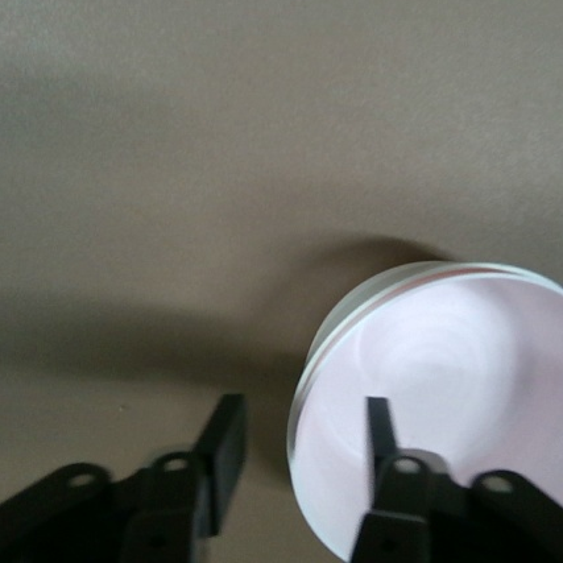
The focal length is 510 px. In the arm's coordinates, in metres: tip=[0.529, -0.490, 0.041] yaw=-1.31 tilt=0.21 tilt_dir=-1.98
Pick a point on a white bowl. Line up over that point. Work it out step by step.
White bowl: at (500, 372)
Spot straight below the gripper: (304, 445)
Gap right in the picture ≈ 0.083 m
Gap up in the picture ≈ 0.002 m
Picture right, in the arm's axes = (cos(yaw), sin(yaw)) = (cos(-1.31), sin(-1.31)) = (0.258, -0.966)
Picture up, in the arm's axes = (-sin(yaw), cos(yaw)) = (0.966, 0.258)
Move = gap right × picture right + gap up × picture up = 0.083 × (0.258, -0.966) + 0.002 × (0.966, 0.258) = (0.023, -0.080) m
Target = tip + move = (0.529, -0.490) + (0.023, -0.080) = (0.552, -0.570) m
Distance to move = √(0.023² + (-0.080)²) = 0.083 m
Lined up to begin with (within 0.02 m)? 0.083 ≥ 0.02, so no
